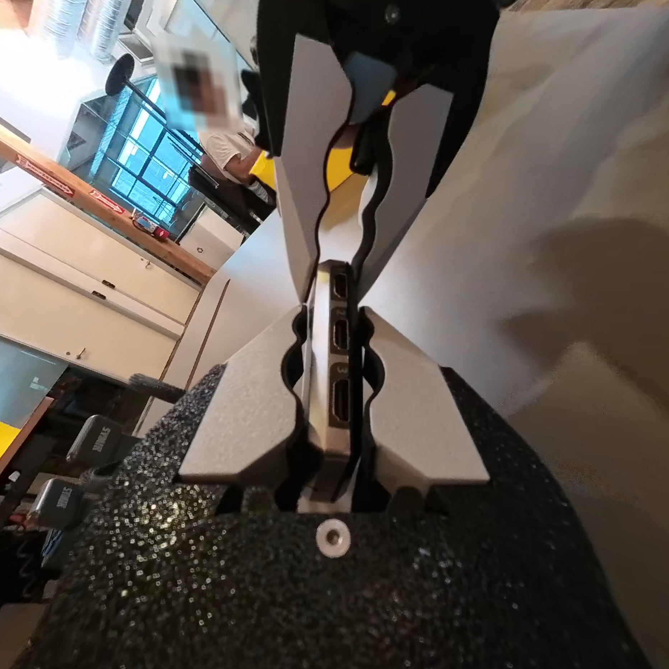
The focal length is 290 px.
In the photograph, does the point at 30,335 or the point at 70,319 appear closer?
the point at 30,335

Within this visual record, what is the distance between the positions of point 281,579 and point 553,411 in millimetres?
117

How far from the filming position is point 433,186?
133 mm

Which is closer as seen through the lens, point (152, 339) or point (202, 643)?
point (202, 643)

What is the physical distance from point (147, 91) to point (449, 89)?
6906 mm

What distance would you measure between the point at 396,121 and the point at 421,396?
0.113 m

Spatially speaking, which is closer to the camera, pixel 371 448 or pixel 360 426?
pixel 371 448

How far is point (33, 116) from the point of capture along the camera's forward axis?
3535 mm

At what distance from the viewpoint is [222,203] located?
1.889m

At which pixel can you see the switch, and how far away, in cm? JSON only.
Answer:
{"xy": [341, 350], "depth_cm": 10.2}

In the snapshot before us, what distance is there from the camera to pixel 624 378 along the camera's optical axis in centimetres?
10.5

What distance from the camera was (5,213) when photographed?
3.456m

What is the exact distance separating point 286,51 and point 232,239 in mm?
4886

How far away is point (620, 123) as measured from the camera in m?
0.159

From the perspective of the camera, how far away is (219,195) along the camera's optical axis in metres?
1.849

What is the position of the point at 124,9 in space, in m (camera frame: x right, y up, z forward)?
(-2.763, 4.271, 3.805)

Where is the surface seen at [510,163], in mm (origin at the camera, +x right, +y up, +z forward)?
(122, 118, 204)

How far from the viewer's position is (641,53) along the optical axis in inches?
6.82
